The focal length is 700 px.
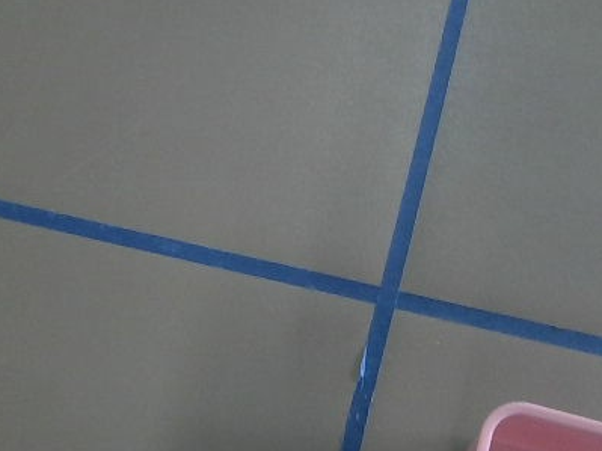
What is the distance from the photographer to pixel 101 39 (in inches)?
17.01

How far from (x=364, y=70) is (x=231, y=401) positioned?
0.20m

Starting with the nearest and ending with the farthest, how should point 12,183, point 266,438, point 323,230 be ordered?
1. point 266,438
2. point 323,230
3. point 12,183

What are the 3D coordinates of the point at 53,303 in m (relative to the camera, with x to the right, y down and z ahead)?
(-0.133, 0.043, 0.386)

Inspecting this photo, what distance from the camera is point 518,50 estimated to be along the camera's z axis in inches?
15.85

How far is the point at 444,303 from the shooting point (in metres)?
0.36

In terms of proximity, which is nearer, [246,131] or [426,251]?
[426,251]

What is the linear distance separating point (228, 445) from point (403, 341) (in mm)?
105

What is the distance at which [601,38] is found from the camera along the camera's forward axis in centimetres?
40.0

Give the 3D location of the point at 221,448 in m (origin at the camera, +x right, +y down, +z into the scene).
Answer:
(-0.041, 0.114, 0.354)

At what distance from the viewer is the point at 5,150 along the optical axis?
417 millimetres

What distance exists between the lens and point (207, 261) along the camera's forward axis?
38.5 centimetres

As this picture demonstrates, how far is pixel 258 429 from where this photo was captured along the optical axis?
1.165 feet

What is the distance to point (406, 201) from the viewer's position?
0.38 m

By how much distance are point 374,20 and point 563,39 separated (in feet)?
0.36

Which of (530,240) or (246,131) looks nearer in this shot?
(530,240)

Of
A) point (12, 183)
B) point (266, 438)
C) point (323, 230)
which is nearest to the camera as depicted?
point (266, 438)

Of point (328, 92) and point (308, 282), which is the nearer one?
point (308, 282)

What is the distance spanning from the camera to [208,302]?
1.239ft

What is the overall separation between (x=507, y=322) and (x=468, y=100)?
0.13 metres

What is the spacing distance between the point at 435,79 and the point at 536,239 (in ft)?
0.36

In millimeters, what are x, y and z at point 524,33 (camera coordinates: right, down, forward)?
(130, -112, 405)

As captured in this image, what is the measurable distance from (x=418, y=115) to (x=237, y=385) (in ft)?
0.59
